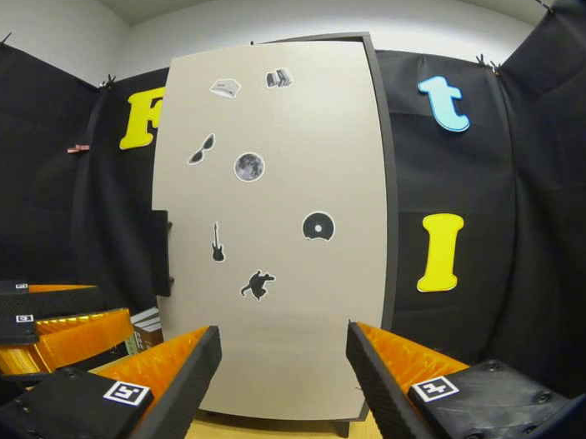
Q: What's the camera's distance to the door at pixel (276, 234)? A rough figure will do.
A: Estimated at 40 cm.
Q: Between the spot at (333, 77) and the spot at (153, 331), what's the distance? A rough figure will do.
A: Close to 65 cm.
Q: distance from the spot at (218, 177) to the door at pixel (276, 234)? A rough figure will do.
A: Approximately 14 cm.
